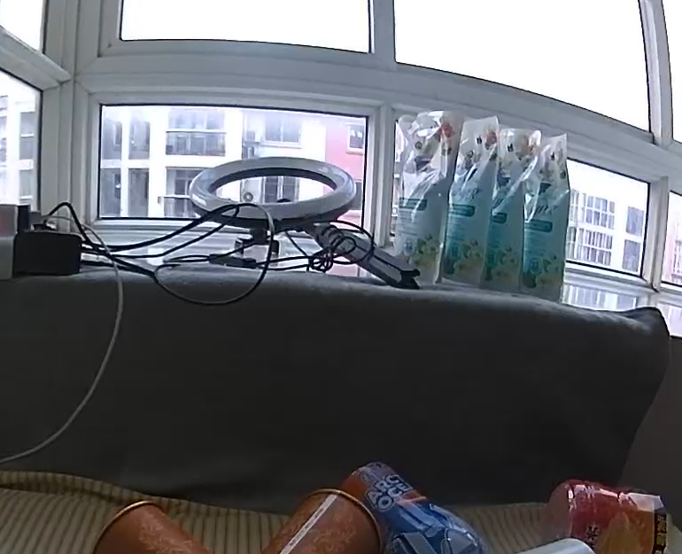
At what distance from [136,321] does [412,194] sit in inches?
16.04

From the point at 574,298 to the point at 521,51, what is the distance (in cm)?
65.9

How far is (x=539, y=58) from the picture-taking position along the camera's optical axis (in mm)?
1369

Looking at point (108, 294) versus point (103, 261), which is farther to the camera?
point (103, 261)

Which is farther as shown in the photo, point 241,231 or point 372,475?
point 241,231

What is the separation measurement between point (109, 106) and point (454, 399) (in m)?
1.054

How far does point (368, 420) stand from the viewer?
0.516 meters

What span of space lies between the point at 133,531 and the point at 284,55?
113.9 centimetres

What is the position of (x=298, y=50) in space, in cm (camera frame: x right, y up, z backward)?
(-7.1, 53.3, -121.2)

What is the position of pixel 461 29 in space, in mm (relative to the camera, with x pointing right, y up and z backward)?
(347, 649, -1314)

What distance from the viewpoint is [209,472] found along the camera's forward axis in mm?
481

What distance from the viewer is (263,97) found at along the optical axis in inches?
47.61

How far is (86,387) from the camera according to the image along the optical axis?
45.3cm

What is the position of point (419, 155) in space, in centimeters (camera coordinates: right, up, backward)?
(11.1, 16.4, -72.6)

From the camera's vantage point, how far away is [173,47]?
1149mm

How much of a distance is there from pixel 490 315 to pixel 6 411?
48.7cm

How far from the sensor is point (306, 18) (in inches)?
48.25

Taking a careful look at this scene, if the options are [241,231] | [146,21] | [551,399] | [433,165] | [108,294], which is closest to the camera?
[108,294]

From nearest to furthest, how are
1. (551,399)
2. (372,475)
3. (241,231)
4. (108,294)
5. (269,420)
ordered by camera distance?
1. (372,475)
2. (108,294)
3. (269,420)
4. (551,399)
5. (241,231)

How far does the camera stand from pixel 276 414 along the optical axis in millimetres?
495

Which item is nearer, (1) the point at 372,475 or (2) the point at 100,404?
(1) the point at 372,475

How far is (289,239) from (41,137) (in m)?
0.721

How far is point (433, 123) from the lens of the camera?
27.57 inches
